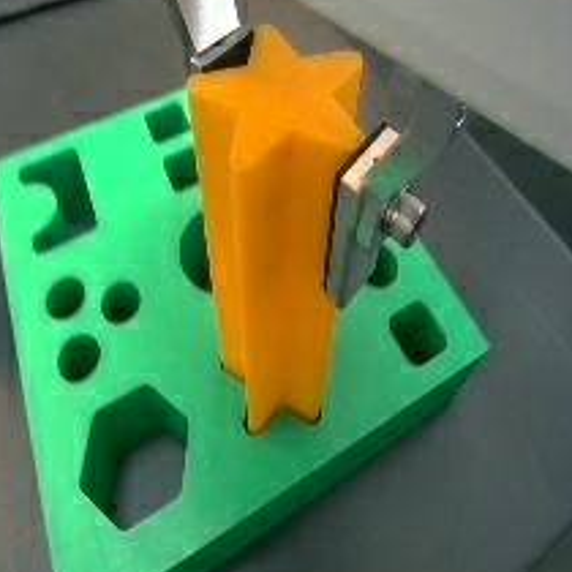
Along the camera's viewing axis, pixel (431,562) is 23.2 centimeters out.
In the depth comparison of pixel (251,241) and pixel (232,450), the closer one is pixel (251,241).
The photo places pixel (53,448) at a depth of 19.2 centimeters.
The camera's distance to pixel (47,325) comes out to 22.1 centimeters.
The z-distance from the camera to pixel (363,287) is 24.7 centimeters.
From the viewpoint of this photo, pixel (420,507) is 24.4 centimeters away.
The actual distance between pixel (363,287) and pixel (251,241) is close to 13.2 centimeters.
